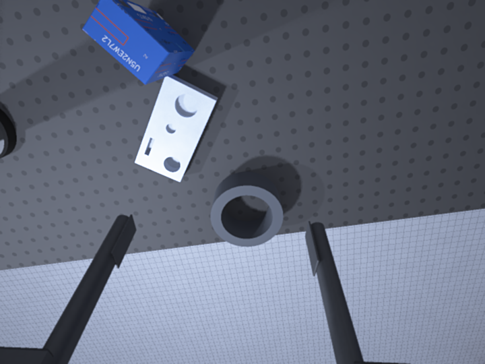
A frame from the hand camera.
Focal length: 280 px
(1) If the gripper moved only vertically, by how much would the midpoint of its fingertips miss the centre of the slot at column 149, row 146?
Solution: 132 millimeters.
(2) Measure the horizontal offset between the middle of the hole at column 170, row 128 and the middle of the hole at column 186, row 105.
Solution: 38 millimeters.
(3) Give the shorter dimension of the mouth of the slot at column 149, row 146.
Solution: 7 millimeters.
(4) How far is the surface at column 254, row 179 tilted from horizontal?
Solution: 90 deg.
